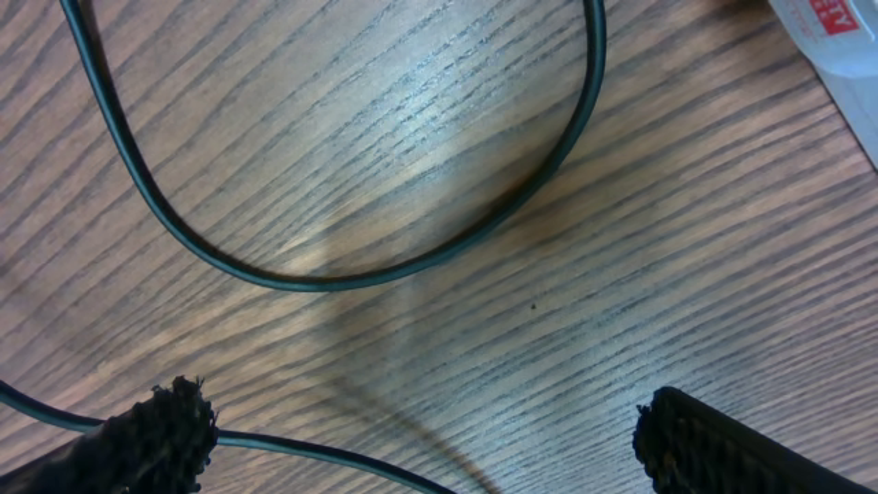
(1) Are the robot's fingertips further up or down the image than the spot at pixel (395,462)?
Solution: up
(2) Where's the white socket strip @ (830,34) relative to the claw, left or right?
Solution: right
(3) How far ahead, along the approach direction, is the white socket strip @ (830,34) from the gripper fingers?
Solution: 0.025 meters
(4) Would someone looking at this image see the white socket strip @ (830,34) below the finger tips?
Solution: no
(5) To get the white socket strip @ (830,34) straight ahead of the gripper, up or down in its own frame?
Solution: up
